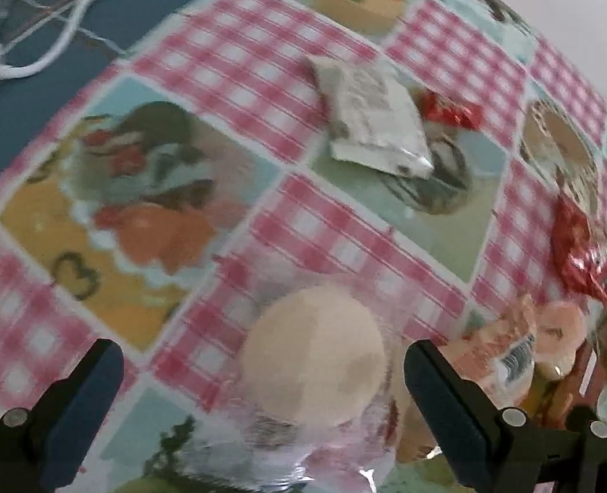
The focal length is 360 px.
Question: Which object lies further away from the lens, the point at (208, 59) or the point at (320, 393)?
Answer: point at (208, 59)

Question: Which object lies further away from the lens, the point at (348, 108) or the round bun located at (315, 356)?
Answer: point at (348, 108)

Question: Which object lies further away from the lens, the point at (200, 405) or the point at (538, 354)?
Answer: point at (538, 354)

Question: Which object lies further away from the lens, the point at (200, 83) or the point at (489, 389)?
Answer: point at (200, 83)

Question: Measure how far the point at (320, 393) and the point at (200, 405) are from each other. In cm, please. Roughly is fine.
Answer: 6

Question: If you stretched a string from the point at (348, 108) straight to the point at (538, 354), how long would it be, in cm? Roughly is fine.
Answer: 18

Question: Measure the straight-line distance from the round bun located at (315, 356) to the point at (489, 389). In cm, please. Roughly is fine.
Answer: 8

